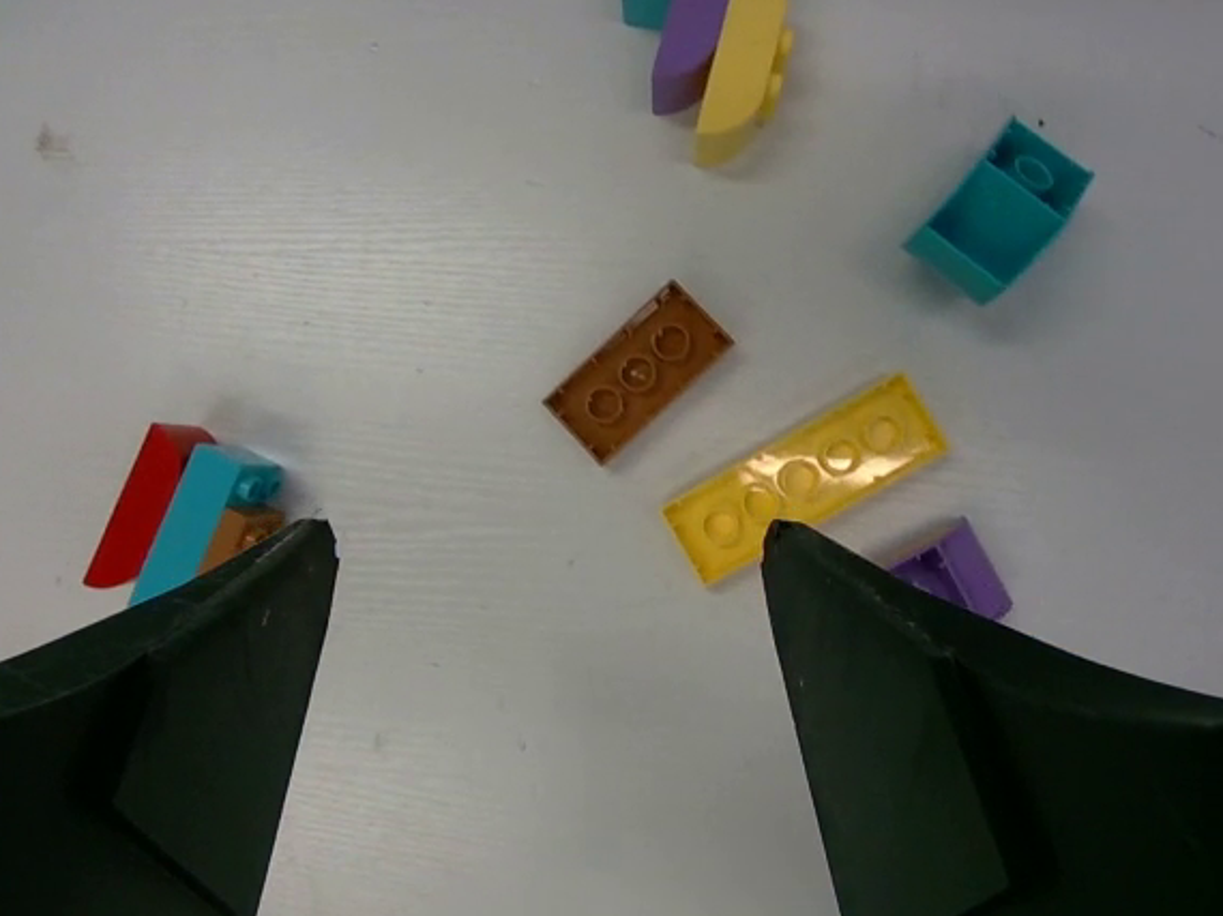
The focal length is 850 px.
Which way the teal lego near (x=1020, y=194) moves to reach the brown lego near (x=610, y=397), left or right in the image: left.
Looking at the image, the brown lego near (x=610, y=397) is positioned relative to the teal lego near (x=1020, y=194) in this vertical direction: down.
